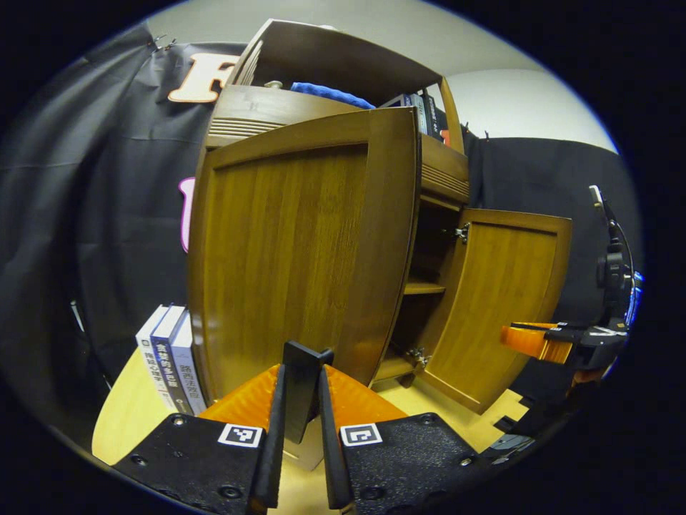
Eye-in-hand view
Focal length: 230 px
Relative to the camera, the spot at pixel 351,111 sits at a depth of 0.327 m.
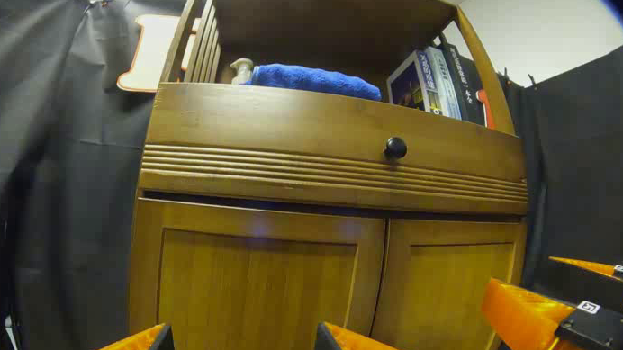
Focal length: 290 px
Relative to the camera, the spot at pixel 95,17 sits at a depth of 0.607 m.
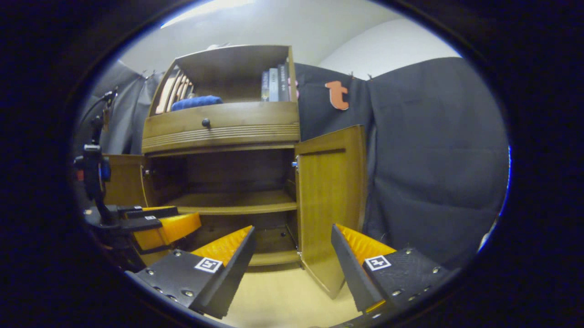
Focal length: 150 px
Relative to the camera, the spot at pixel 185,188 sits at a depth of 0.635 m.
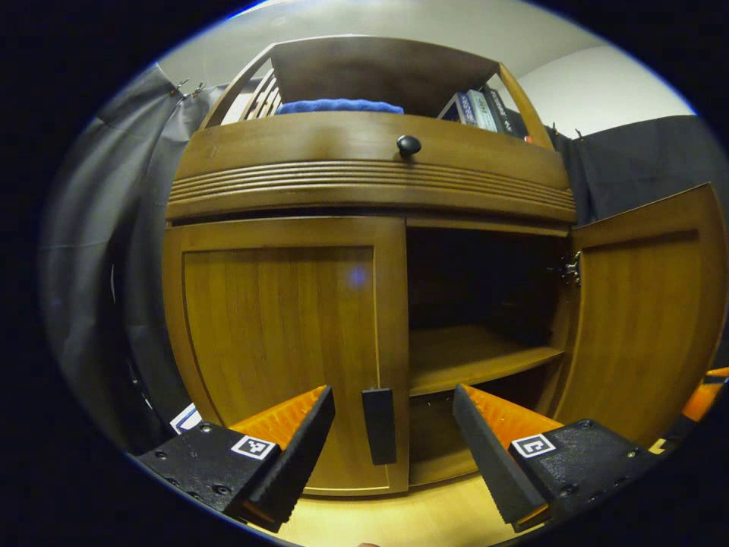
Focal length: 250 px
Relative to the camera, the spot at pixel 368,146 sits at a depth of 0.225 m.
